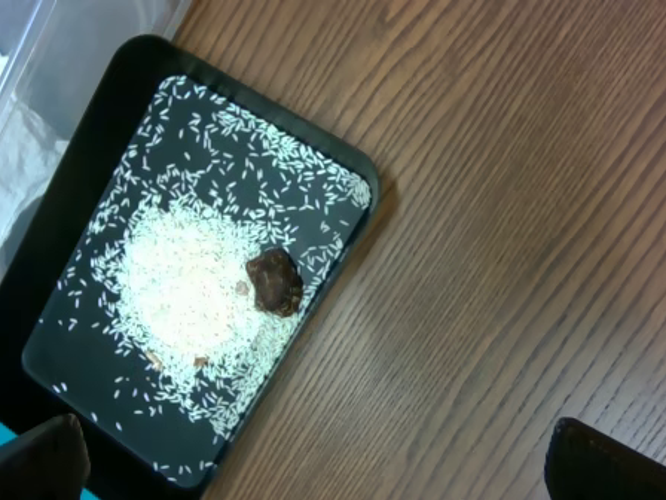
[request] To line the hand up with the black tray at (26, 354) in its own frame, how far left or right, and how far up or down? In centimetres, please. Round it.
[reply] left: 22, down: 14
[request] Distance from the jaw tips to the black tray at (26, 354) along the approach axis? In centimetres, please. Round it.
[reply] 22
